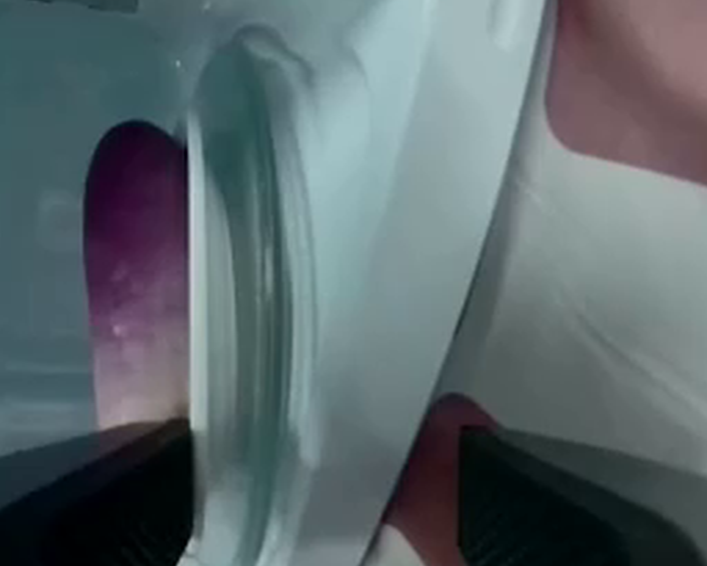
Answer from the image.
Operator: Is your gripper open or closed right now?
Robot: Your gripper is open, with its two dark fingers apart.
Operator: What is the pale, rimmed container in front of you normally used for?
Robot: Holding things
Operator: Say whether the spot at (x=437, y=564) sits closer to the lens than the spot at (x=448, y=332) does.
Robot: nope
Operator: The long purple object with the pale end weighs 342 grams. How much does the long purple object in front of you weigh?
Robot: It weighs 342 grams.
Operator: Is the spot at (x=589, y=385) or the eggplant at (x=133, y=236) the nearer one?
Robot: the spot at (x=589, y=385)
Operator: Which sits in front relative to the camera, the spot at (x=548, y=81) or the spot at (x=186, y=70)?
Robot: the spot at (x=548, y=81)
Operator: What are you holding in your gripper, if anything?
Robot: Nothing that can be clearly seen
